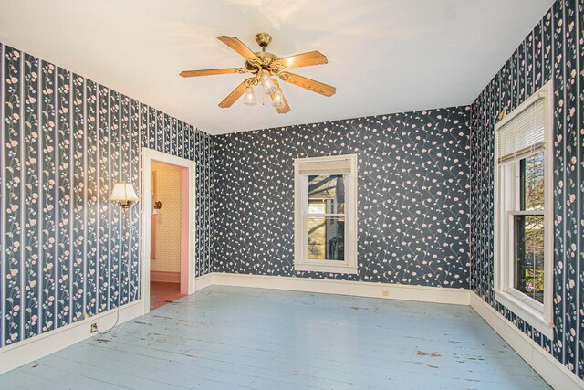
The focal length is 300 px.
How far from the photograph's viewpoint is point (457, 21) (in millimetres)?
2244

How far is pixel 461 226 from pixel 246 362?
326cm

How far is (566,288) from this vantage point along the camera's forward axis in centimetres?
198

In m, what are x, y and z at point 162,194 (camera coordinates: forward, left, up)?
(5.75, 2.45, 0.02)

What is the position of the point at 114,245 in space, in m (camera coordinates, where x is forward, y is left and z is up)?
(3.47, 2.03, -0.57)

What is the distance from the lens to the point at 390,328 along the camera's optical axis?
3.33 meters

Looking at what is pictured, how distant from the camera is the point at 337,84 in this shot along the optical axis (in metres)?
3.32

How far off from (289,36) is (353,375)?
2.72 meters

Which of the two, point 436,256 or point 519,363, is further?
point 436,256

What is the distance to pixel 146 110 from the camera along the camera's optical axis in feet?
13.0

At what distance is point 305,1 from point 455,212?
11.2 ft

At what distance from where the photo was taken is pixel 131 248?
3.71 meters

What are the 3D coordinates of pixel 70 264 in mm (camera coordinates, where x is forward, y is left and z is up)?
(2955, 2154, -675)

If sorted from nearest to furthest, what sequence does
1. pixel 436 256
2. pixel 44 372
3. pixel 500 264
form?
pixel 44 372, pixel 500 264, pixel 436 256

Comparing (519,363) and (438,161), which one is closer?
(519,363)

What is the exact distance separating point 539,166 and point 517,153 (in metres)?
0.29

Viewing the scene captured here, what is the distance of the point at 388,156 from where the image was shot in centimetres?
445

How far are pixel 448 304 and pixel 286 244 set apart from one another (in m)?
2.46

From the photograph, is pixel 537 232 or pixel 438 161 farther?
pixel 438 161

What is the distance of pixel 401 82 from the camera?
3.30m

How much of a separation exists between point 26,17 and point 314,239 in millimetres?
4107

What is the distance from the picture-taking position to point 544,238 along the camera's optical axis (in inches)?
86.7

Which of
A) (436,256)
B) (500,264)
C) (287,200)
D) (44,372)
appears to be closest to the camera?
(44,372)
